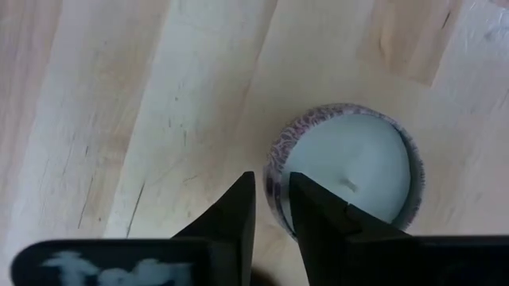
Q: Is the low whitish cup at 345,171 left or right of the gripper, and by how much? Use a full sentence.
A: With respect to the gripper tips, the lateral displacement of the low whitish cup at 345,171 is 0.030 m right.
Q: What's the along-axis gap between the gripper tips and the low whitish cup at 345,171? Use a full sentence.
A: Counting only the direction the gripper points, the low whitish cup at 345,171 is ahead of the jaw tips by 0.007 m.
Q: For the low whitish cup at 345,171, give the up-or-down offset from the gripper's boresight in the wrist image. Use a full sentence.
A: Measured in the wrist cam image, the low whitish cup at 345,171's vertical distance from the end effector's aim line is 0.003 m up.
